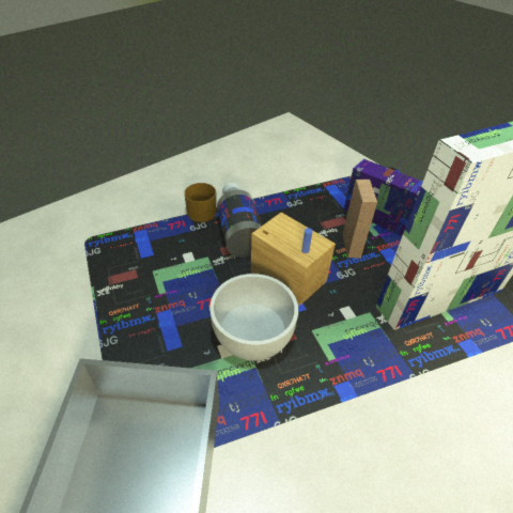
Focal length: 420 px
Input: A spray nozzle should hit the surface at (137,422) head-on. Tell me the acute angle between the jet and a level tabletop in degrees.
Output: 90
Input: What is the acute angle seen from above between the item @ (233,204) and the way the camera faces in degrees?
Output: 14
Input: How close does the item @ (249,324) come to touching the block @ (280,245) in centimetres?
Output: 2.4
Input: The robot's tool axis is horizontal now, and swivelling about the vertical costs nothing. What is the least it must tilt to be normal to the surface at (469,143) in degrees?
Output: 90
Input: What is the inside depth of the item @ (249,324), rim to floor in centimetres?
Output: 4.8
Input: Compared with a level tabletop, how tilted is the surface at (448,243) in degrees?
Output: 90
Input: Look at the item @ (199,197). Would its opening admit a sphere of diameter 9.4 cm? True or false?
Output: false
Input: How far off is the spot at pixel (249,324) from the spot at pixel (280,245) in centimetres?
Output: 11.0
